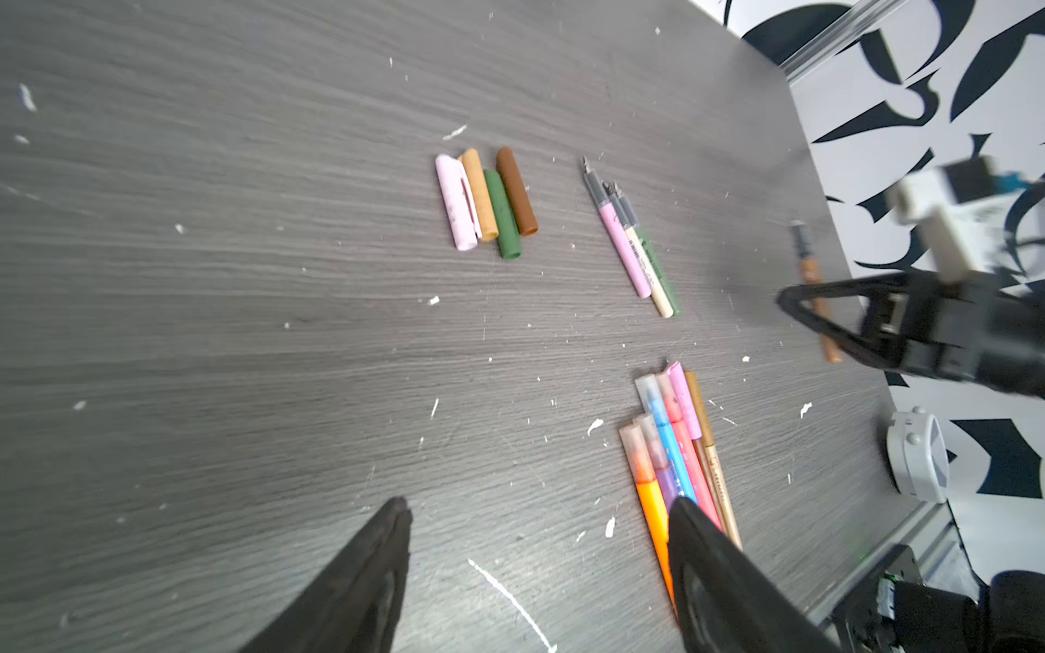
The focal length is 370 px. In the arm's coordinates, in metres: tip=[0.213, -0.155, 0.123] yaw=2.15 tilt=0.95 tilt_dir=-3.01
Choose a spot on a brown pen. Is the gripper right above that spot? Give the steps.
Brown pen: at (705, 441)
Where the gripper would land: (416, 492)
Gap right in the picture ≈ 0.223 m
Gap up in the picture ≈ 0.025 m
Picture right, in the arm's axes = (cos(yaw), sin(yaw)) = (cos(2.15), sin(2.15)) = (-0.547, 0.837)
Picture up, in the arm's axes = (-sin(yaw), cos(yaw)) = (-0.837, -0.547)
Move = gap right × picture right + gap up × picture up = 0.223 × (-0.547, 0.837) + 0.025 × (-0.837, -0.547) = (-0.143, 0.173) m
New position = tip + move = (0.213, -0.155) + (-0.143, 0.173) = (0.070, 0.018) m
Length of the move = √((-0.143)² + 0.173²) = 0.224 m
Lined up (within 0.02 m)? 0.224 ≥ 0.02, so no
